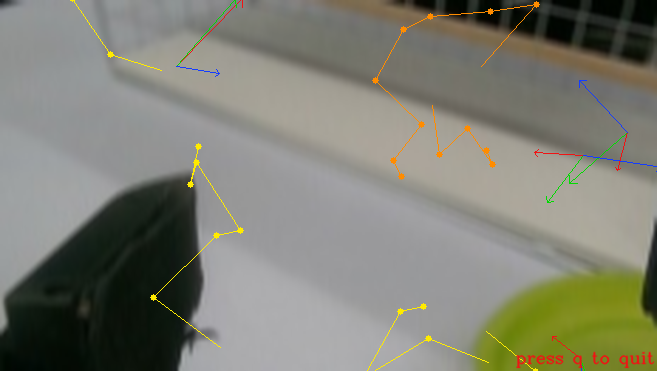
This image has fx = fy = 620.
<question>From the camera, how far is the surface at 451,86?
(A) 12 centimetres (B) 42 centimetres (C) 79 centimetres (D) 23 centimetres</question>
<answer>B</answer>
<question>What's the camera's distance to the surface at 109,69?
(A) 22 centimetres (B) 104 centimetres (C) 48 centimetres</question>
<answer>C</answer>
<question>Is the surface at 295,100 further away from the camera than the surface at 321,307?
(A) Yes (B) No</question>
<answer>A</answer>
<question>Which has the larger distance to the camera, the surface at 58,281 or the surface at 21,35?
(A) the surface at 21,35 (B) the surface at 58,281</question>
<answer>A</answer>
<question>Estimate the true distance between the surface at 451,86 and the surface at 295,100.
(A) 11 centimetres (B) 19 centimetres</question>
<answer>A</answer>
